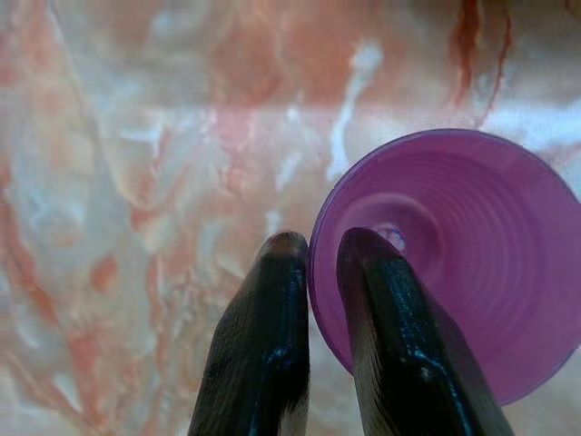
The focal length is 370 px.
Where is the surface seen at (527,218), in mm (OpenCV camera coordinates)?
(78, 0, 120)

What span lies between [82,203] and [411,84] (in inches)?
8.62

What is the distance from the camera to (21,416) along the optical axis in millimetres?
257

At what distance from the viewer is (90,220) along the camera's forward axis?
0.244 metres

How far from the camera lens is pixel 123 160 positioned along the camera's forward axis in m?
0.236

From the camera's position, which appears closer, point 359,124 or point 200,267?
point 359,124

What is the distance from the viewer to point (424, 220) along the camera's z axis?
0.526ft

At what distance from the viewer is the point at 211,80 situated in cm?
21.7

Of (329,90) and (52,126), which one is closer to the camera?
(329,90)

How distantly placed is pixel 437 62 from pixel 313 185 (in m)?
0.084

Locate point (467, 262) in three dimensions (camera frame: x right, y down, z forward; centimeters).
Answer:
(7.1, 1.8, 14.8)

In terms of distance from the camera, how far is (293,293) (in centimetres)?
6.9

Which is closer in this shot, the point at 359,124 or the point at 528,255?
the point at 528,255

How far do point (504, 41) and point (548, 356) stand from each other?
0.138m

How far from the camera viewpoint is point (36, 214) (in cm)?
26.2

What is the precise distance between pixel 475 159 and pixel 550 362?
6.4 centimetres

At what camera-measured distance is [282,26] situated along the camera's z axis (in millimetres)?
204

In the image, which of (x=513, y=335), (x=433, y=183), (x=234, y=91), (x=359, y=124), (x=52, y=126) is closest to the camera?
(x=513, y=335)

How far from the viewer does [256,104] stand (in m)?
0.206

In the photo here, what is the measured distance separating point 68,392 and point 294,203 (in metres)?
0.200

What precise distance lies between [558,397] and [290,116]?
0.177 metres

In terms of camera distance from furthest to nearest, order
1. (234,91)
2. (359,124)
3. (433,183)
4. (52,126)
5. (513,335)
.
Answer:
(52,126) → (234,91) → (359,124) → (433,183) → (513,335)

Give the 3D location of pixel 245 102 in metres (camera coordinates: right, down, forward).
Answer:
(-0.027, -0.065, 0.209)
